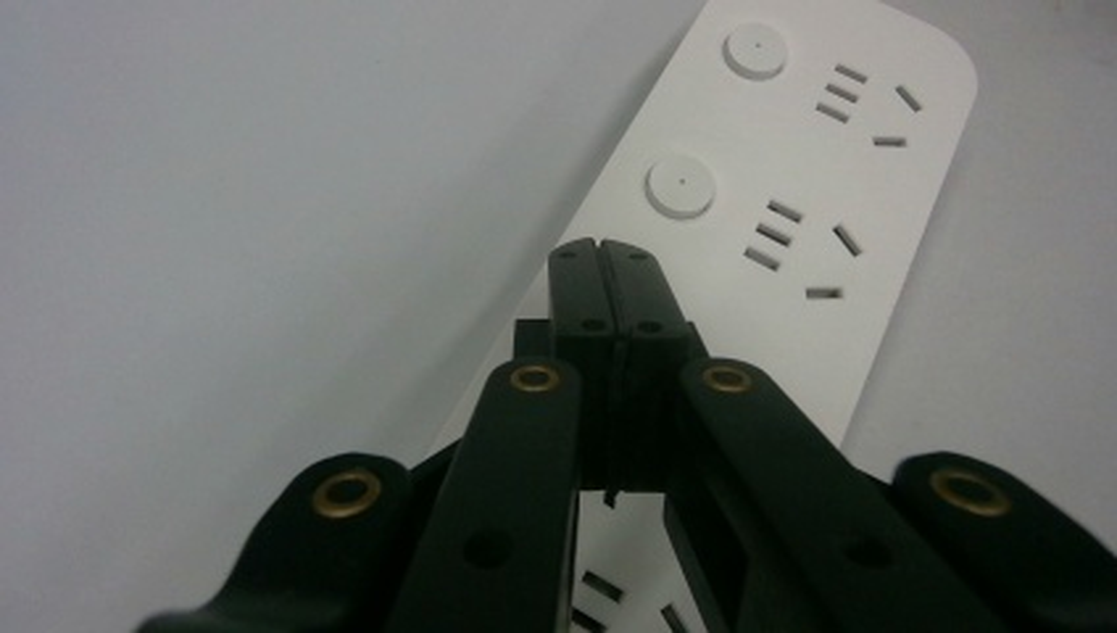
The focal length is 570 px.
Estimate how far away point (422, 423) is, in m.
0.139
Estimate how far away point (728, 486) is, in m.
0.063
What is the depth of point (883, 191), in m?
0.128
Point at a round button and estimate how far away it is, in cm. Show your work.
Location: (681, 188)
Edge pixels: (646, 187), (712, 187)
Size in the image = 712 − 646 = 66 px
Physical size ≈ 1.5 cm
Distance from the camera = focal length × physical size / size in the image = 570 × 1.5 / 66 = 13.0 cm
